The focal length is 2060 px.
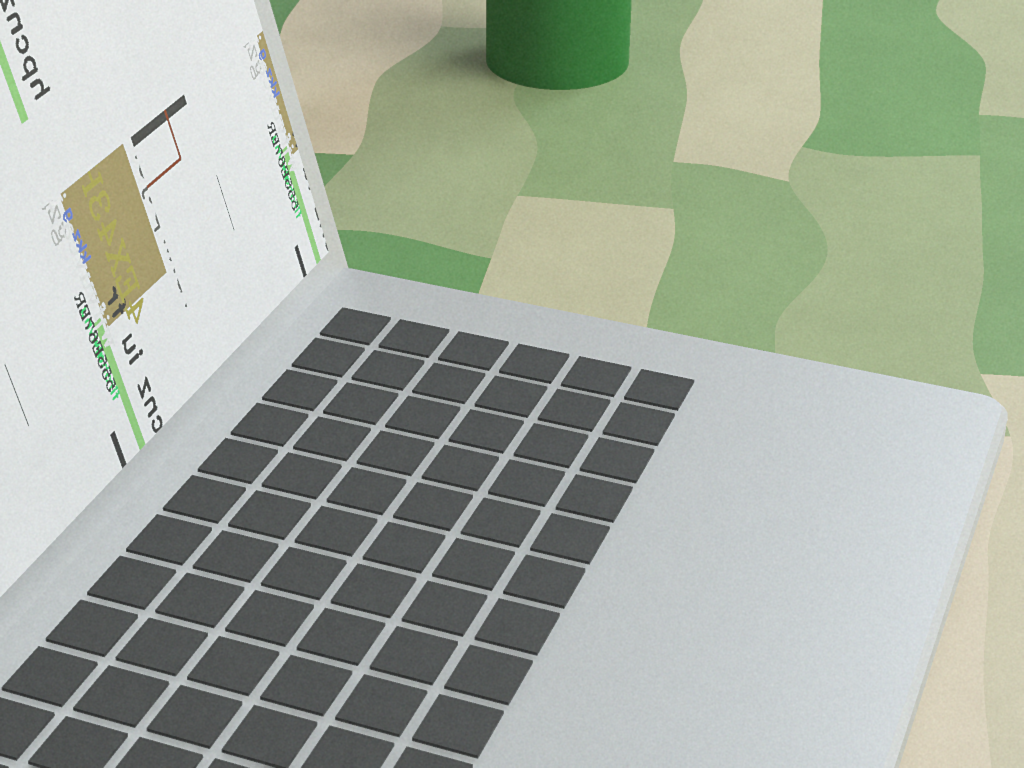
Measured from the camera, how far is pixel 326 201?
2.091ft

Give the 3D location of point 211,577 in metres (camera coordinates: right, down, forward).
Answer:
(-0.075, 0.048, 0.513)

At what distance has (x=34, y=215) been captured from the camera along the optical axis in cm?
50.7

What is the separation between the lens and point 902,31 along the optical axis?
84.1cm

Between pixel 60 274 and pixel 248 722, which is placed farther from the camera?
pixel 60 274

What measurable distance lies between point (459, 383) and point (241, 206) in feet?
0.265

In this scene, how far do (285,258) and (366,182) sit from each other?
115mm

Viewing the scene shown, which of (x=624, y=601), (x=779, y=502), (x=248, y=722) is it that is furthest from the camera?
(x=779, y=502)

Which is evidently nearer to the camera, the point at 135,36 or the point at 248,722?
the point at 248,722

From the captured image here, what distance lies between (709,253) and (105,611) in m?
0.263

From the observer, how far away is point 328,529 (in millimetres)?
529

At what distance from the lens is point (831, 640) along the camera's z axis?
494 millimetres

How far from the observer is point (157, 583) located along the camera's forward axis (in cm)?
50.9

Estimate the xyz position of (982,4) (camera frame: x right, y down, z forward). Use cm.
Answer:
(19.8, -16.0, 86.6)

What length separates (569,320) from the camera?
2.035 ft

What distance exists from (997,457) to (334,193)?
25.7 cm

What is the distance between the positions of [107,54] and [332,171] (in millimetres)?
199

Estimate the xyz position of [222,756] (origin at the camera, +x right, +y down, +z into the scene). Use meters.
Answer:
(-0.064, 0.083, 0.459)

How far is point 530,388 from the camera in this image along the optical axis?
586 millimetres

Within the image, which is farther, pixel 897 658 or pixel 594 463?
pixel 594 463

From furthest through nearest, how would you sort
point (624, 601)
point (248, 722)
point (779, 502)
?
point (779, 502)
point (624, 601)
point (248, 722)

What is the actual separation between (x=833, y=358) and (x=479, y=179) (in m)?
0.161

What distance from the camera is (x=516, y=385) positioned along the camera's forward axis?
0.587 m
